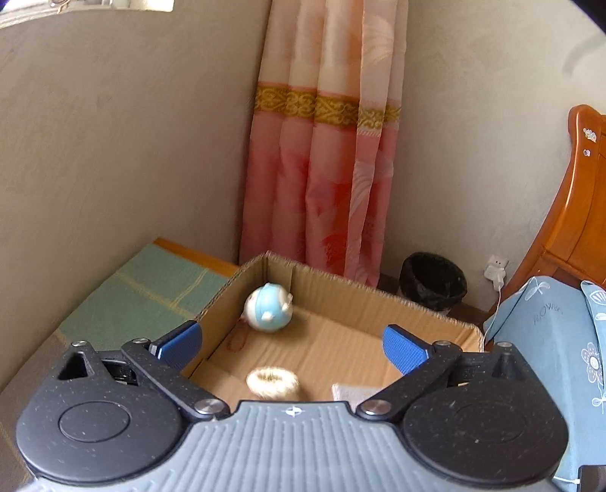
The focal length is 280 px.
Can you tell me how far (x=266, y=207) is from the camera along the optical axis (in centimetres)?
67.0

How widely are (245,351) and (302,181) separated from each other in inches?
17.38

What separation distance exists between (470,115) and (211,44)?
2.595 feet

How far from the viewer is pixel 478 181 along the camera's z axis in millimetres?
798

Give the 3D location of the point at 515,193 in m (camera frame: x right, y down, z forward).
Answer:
(0.782, -0.237, 0.752)

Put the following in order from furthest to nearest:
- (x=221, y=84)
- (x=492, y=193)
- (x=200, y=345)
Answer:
(x=492, y=193) → (x=221, y=84) → (x=200, y=345)

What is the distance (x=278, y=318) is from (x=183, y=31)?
43.2 cm

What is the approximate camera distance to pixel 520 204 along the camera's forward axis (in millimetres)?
761

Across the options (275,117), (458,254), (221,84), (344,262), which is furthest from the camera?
(458,254)

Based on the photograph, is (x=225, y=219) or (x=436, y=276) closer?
(x=225, y=219)

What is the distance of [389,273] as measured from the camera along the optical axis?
44.38 inches

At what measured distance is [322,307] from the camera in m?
0.313

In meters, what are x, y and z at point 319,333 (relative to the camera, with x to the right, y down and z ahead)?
(0.028, 0.081, 0.304)

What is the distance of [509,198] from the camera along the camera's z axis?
2.531 ft

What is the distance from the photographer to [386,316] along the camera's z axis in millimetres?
284

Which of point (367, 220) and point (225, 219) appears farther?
point (367, 220)

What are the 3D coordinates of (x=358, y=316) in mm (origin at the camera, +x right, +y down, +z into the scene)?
(70, 62, 300)

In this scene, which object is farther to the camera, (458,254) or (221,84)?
(458,254)

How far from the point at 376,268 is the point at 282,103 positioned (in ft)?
1.913

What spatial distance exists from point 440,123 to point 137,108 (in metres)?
0.861

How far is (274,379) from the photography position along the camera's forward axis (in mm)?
237

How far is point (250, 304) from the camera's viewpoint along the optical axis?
0.907ft

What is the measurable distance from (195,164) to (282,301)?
341mm
